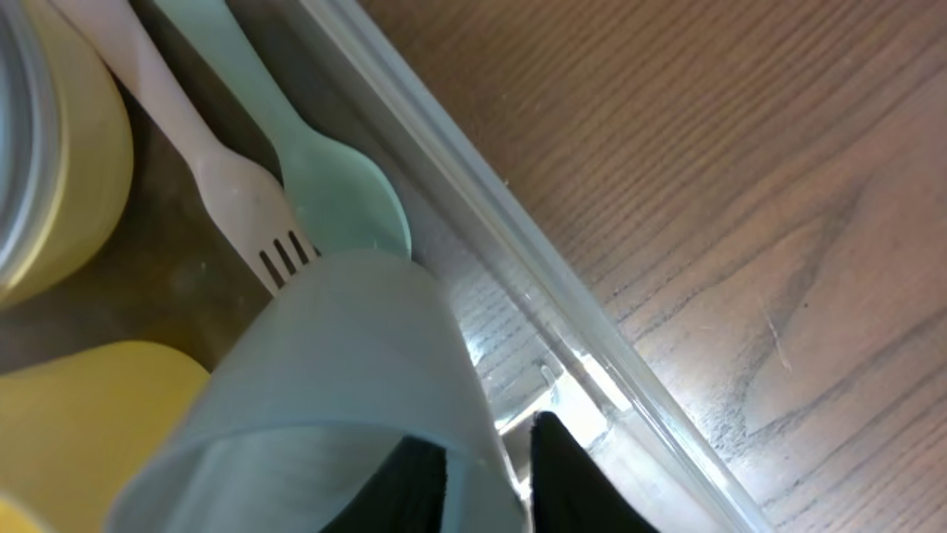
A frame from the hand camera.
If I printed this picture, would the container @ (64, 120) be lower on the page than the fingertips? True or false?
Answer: False.
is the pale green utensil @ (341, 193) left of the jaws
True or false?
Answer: True.
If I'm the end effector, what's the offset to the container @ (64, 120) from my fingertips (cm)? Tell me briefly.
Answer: Travel 10.1 centimetres left, 5.3 centimetres up and 5.0 centimetres forward.
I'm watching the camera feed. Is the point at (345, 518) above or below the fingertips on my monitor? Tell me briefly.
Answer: In the picture, the point at (345, 518) is below the fingertips.
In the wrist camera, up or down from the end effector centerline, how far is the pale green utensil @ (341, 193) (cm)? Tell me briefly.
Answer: 2.3 centimetres up.
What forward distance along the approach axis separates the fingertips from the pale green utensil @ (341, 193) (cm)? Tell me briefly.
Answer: The pale green utensil @ (341, 193): 8.8 centimetres.
